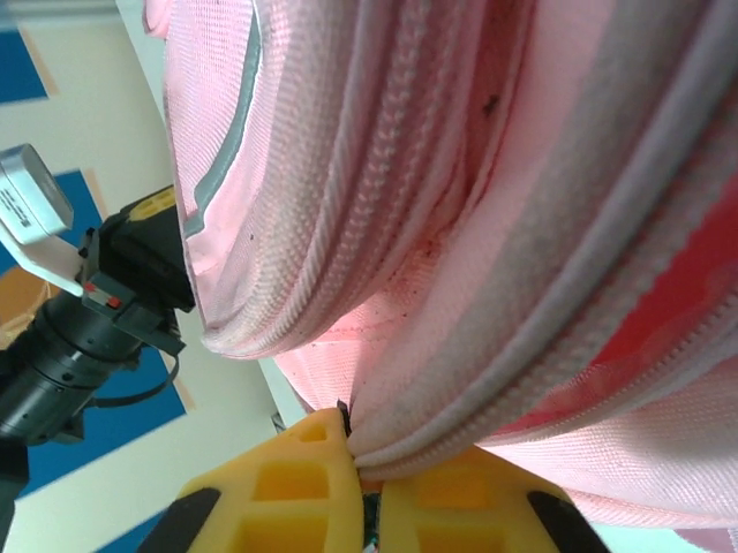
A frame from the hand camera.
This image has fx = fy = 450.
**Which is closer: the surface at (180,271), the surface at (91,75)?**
The surface at (180,271)

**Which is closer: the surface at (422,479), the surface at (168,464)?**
The surface at (422,479)

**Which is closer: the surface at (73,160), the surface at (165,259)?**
The surface at (165,259)

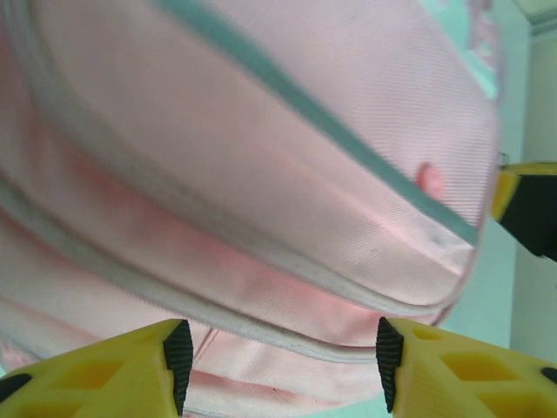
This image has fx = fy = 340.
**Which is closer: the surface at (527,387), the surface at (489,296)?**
The surface at (527,387)

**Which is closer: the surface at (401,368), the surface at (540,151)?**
The surface at (401,368)

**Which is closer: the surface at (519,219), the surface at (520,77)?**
The surface at (519,219)

